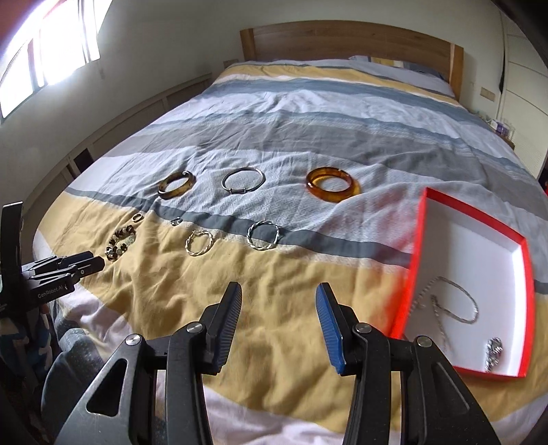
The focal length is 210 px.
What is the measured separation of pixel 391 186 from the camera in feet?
0.935

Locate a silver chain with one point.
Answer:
(476, 311)

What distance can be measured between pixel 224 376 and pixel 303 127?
1.605ft

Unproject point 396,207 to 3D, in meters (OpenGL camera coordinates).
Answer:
(0.166, 0.037, -0.263)

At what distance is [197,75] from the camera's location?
1.496 meters

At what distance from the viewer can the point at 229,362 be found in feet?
0.509

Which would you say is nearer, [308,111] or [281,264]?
[281,264]

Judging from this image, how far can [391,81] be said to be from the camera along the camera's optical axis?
89.1cm

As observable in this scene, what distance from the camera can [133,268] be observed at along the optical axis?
220 mm

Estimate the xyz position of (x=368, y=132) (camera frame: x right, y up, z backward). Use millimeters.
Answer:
(207, 234, -418)

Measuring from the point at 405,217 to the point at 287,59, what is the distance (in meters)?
1.767

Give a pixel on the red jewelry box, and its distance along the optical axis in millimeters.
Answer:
(428, 219), 233 millimeters

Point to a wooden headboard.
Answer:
(349, 41)

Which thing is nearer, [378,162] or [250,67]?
[378,162]

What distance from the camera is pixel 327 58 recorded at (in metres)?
1.193

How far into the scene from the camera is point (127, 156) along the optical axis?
51.6 cm

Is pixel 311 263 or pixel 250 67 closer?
pixel 311 263

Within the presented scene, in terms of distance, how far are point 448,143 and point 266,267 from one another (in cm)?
53.7

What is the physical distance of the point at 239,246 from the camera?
0.244 m

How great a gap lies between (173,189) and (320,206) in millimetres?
261
